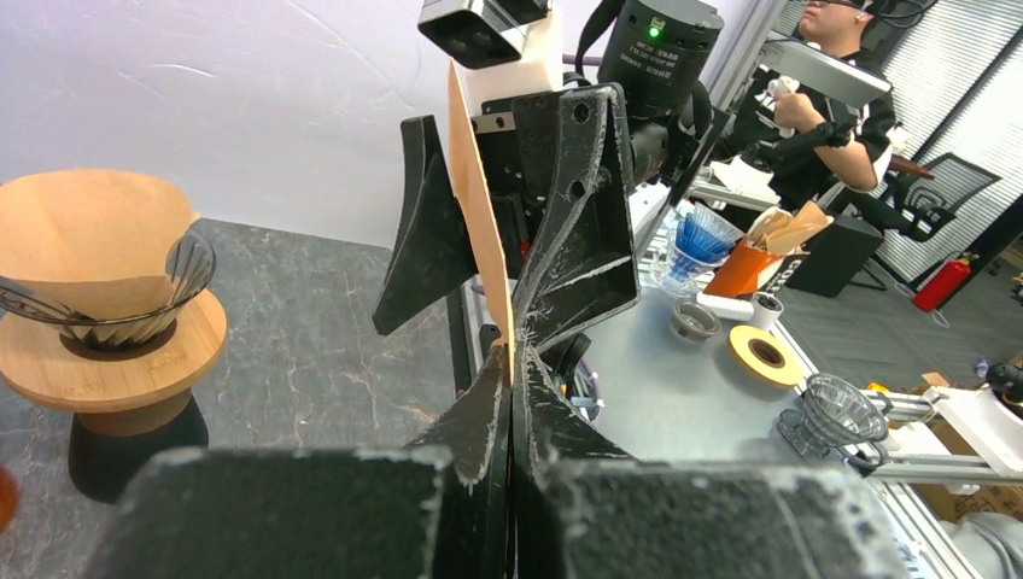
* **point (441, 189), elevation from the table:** 12 inches
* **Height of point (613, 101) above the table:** 15 inches
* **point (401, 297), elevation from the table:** 10 inches
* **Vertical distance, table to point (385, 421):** 0 inches
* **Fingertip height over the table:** 13 inches
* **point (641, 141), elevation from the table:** 14 inches
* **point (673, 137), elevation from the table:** 14 inches
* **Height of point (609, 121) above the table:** 15 inches
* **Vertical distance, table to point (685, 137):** 14 inches
